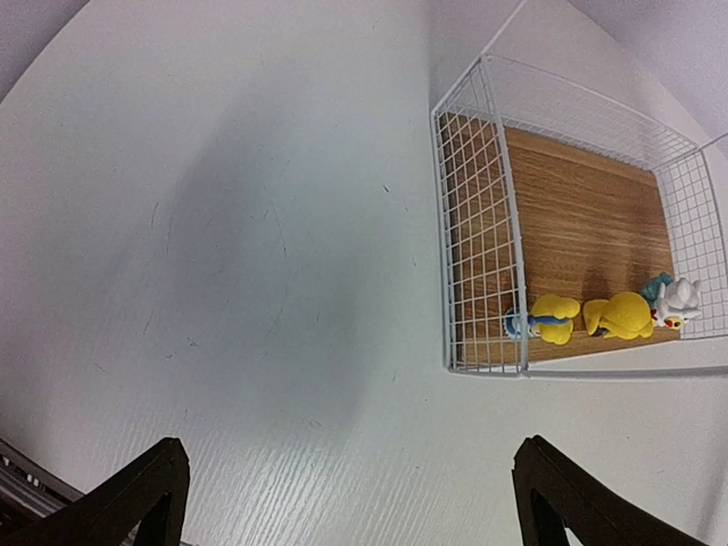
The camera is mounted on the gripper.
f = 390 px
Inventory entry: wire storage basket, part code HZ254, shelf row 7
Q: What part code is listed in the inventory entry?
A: The listed part code is HZ254.
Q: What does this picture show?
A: A white surface is seen from above, with a white wire basket at the right holding a few small yellow, blue and white toys on a wood-look base, and dark gripper tips at the bottom edge.
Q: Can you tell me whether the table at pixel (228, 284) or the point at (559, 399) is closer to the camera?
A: The table at pixel (228, 284)
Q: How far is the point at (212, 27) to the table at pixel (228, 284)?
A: 21.2 centimetres
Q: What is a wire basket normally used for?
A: It is normally used for storing or carrying small items.
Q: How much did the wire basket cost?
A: The photo doesn't show what the basket cost, so I can't tell.
